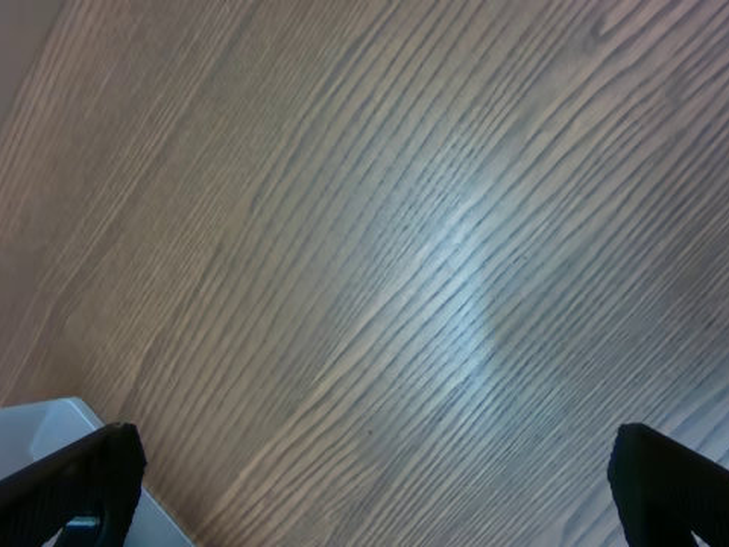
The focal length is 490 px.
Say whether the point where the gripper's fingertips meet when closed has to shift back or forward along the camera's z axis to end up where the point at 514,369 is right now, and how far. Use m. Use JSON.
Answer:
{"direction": "forward", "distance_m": 0.190}

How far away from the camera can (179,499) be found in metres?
0.378

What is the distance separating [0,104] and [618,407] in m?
0.541

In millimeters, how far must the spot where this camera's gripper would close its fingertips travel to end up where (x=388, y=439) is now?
232

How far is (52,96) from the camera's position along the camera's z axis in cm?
42.0

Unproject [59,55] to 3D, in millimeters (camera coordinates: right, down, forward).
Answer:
(-258, -185, 416)

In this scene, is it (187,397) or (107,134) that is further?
(107,134)

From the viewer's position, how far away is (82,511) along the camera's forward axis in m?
0.080

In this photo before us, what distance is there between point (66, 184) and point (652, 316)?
44.5 cm

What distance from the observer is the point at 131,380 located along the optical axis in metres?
0.393

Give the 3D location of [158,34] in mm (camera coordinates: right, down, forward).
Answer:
(-158, -184, 377)

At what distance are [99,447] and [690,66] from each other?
0.995ft

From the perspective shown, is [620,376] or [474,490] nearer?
[620,376]

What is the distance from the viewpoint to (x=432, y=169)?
11.84 inches

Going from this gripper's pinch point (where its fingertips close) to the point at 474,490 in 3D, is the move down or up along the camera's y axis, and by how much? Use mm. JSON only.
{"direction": "down", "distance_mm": 96}

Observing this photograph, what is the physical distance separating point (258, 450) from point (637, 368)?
0.250m

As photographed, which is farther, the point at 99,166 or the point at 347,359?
the point at 99,166

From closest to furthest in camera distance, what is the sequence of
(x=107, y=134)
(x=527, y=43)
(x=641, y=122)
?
1. (x=641, y=122)
2. (x=527, y=43)
3. (x=107, y=134)

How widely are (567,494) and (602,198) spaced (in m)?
0.167

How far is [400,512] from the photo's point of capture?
0.313 m

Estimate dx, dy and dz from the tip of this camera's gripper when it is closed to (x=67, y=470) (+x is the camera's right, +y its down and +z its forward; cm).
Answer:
(-4.6, -0.4, -2.0)

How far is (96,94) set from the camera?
401mm

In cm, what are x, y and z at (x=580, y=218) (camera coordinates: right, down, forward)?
(12.0, -3.1, 27.1)

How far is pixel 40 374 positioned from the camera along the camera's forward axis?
43.2 centimetres

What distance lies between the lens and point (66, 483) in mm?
75

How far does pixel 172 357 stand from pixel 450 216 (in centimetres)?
23.5

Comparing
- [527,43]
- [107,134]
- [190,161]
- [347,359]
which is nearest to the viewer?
[527,43]
